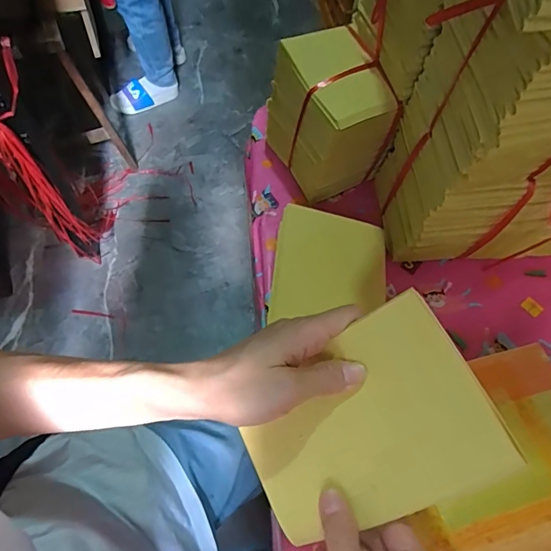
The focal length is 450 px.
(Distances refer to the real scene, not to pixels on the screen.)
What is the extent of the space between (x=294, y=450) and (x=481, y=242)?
30.6cm

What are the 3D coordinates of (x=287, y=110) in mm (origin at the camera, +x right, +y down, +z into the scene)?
(14, -194, 527)

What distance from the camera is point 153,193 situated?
142.9 cm

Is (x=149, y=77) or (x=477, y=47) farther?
(x=149, y=77)

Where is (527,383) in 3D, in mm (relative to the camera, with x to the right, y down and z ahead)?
(237, 102, 421)

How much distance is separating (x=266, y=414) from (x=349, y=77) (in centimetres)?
34.1

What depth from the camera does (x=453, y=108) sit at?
36.2 cm

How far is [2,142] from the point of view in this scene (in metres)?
0.89

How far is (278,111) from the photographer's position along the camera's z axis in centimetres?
53.2

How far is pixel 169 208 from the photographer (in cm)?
140.6

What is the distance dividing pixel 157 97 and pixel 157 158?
221 mm

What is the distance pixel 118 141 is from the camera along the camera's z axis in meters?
1.40

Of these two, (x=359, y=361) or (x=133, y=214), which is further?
(x=133, y=214)

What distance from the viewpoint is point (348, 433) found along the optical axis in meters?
0.30

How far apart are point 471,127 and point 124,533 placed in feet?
1.63

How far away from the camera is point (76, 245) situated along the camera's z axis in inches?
50.00

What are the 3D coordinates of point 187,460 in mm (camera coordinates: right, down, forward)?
(-112, 236, 570)

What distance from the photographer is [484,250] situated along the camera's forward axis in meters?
0.50

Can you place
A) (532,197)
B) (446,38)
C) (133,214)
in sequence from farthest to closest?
(133,214)
(532,197)
(446,38)

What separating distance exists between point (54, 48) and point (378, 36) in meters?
0.97

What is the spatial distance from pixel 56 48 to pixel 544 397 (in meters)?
1.24

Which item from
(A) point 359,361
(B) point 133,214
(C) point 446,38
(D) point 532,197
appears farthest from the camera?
(B) point 133,214

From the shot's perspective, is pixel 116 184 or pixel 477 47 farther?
pixel 116 184
